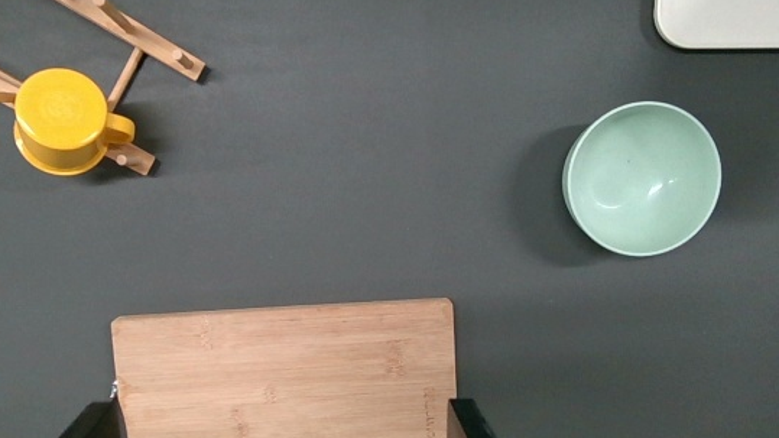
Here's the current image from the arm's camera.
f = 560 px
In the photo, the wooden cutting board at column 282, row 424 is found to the left of the gripper.
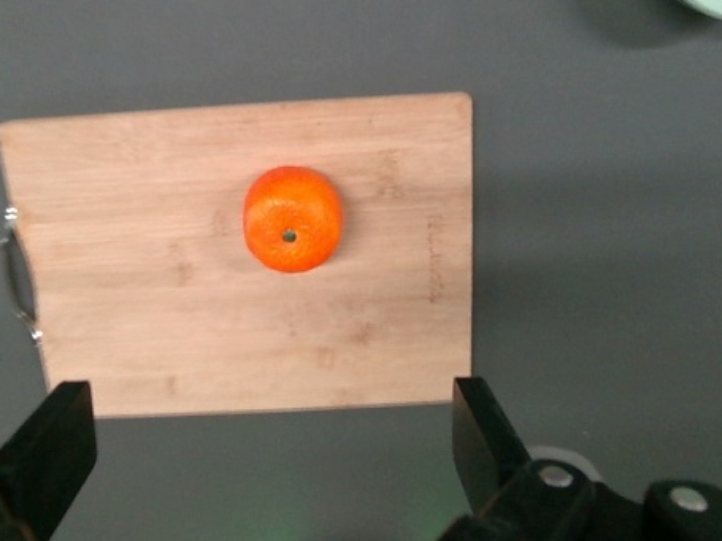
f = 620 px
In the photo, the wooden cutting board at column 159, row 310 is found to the left of the gripper.
